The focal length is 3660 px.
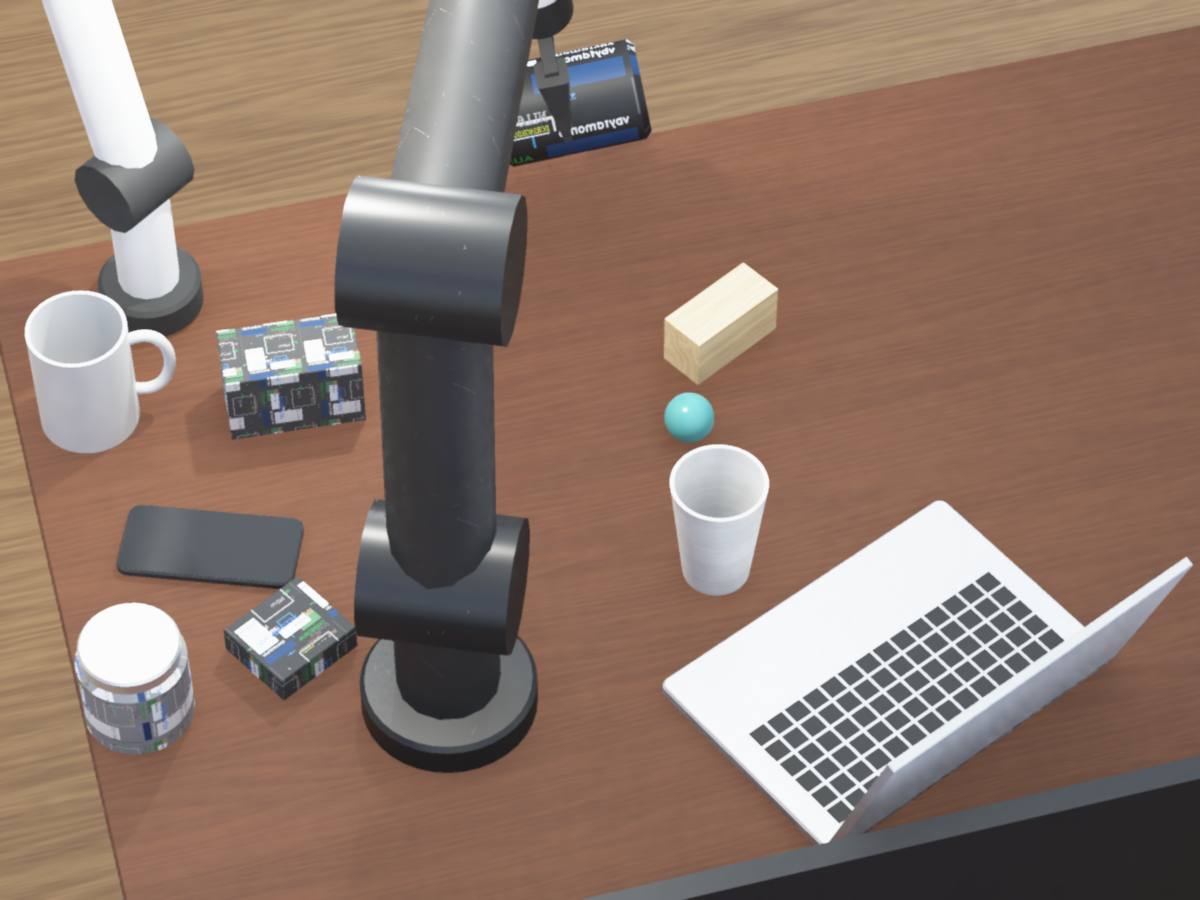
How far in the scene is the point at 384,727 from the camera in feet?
9.599

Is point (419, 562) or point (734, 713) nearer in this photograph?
point (419, 562)

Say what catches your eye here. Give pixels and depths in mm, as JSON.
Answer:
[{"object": "block", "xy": [720, 323], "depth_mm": 3176}, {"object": "box", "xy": [290, 376], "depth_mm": 3110}]

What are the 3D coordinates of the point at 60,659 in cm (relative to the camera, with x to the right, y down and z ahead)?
(-58.0, 22.5, 393.3)

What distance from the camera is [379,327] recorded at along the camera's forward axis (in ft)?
8.489

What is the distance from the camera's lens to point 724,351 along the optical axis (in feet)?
10.493

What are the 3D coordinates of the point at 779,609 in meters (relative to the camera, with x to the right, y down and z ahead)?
(0.149, 0.132, 3.028)

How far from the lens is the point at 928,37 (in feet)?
14.902

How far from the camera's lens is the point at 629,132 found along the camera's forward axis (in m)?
3.189

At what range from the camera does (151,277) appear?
125.87 inches

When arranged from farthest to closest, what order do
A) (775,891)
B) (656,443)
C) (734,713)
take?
(656,443), (734,713), (775,891)

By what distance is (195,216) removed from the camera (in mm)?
4348

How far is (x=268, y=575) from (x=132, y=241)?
329mm

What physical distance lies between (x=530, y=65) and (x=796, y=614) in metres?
0.547

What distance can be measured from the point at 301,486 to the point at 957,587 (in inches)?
22.24

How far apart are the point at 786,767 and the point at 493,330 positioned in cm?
54.3

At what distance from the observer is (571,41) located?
4538 mm
